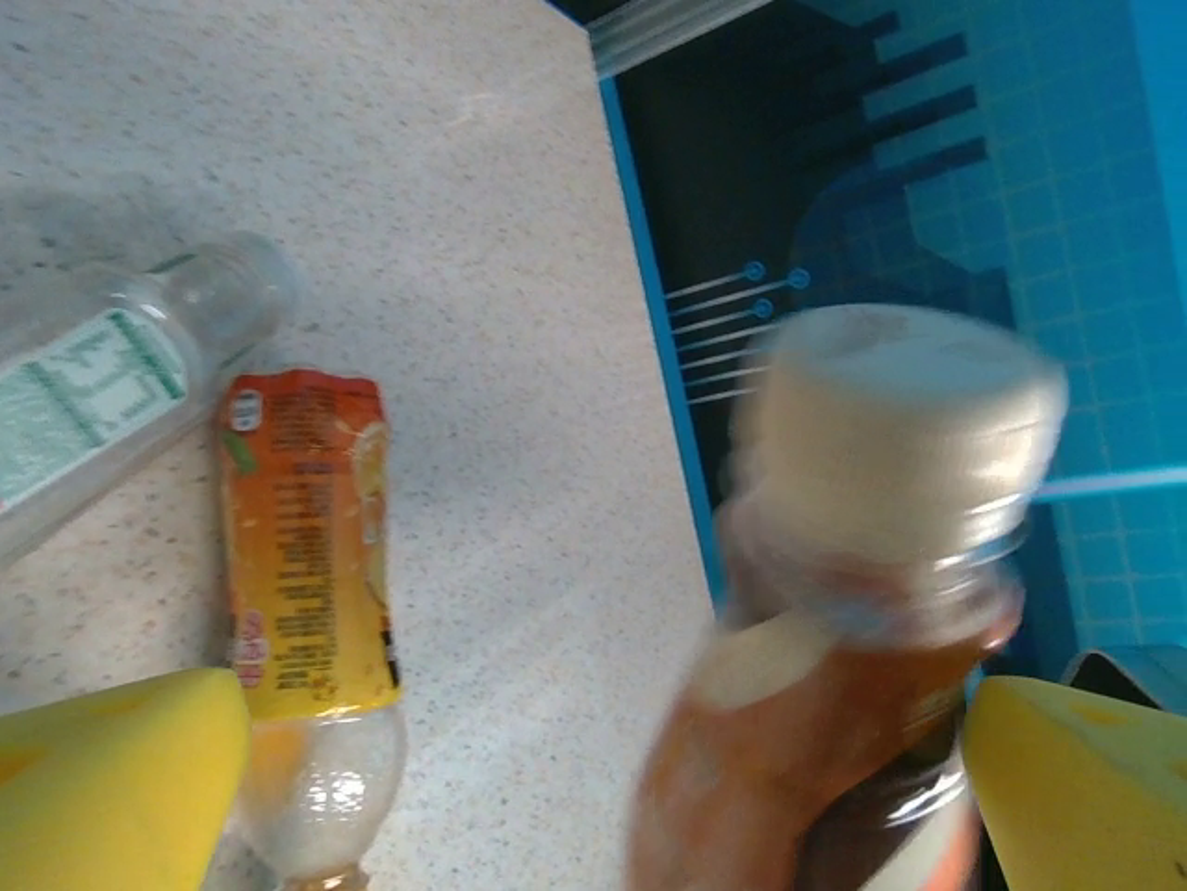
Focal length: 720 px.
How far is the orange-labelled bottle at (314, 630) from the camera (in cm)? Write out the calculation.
True size: about 5.3 cm
Opposite edges: (232, 635), (389, 626)
Apparent size = sqrt((389 - 232)^2 + (635 - 626)^2) = 157 px
Depth = focal length * true size / apparent size = 720 * 5.3 / 157 = 24.3 cm
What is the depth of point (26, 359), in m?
0.183
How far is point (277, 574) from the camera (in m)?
0.250
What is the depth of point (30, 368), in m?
0.183
